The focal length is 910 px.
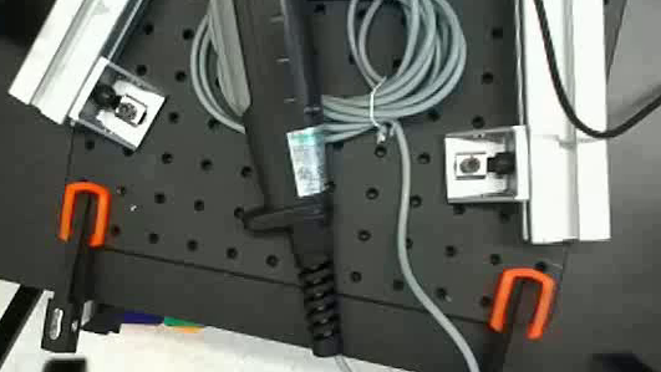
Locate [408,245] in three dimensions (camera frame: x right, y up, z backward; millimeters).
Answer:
(47, -38, -580)

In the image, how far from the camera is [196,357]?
1.296 m

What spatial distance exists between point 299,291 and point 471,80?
164 millimetres

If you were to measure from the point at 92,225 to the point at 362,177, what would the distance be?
0.175 metres

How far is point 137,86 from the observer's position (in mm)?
582

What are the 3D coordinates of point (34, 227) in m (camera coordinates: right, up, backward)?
(-0.198, -0.026, -0.593)

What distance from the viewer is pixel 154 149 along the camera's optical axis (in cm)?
58.7

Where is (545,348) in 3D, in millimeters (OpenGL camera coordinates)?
(128, -100, -572)

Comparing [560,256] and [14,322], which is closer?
[560,256]

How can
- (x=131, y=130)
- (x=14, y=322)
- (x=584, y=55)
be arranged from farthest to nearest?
(x=14, y=322) > (x=131, y=130) > (x=584, y=55)

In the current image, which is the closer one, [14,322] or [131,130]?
[131,130]

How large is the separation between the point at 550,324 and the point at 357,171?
0.148 m

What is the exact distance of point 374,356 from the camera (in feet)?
1.889

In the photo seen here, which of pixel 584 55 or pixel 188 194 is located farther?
pixel 188 194

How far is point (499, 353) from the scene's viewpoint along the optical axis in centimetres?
55.2

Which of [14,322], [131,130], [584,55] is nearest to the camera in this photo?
[584,55]

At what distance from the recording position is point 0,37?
59.5cm

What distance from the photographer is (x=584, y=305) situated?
22.49 inches

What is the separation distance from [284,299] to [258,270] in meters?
0.025

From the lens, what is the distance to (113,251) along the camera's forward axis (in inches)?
23.15

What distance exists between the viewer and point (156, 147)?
1.925ft

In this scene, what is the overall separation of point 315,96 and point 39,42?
17.7 cm

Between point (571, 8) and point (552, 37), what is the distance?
19 millimetres
